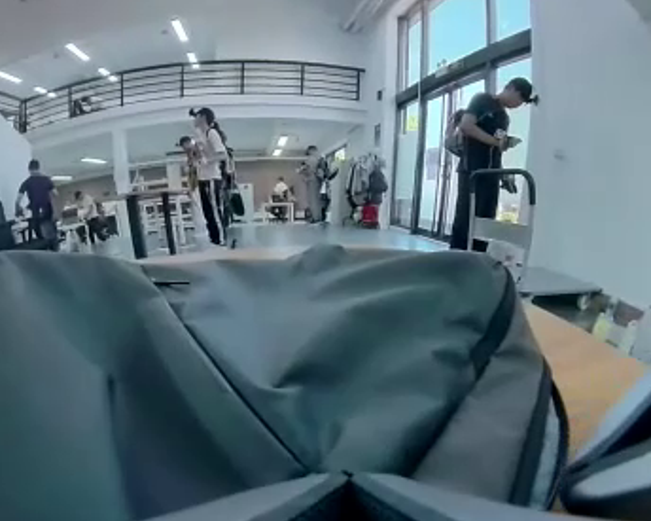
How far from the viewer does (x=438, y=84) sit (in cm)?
416.1

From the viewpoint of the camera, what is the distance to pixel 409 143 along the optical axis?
5.233 metres

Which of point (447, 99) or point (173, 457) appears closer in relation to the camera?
point (173, 457)

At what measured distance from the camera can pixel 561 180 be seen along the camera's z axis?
86.02 inches

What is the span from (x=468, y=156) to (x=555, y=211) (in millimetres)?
1185

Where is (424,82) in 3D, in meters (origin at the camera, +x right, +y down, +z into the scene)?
(1.599, -3.083, 4.525)

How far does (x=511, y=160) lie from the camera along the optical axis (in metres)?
3.023

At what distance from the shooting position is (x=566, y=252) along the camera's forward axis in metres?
2.131

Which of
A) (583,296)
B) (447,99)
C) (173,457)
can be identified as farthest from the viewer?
(447,99)

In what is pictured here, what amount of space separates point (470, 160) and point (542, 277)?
40.54 inches

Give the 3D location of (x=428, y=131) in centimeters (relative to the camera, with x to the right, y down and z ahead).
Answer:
(170.7, -226.2, 471.5)

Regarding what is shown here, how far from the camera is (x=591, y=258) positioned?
189.7cm

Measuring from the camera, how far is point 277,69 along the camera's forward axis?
18.066ft

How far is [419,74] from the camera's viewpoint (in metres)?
4.716

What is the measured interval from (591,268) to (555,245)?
420 millimetres

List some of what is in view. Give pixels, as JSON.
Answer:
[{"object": "backpack", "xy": [235, 393]}]

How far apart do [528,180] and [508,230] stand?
1.107 ft
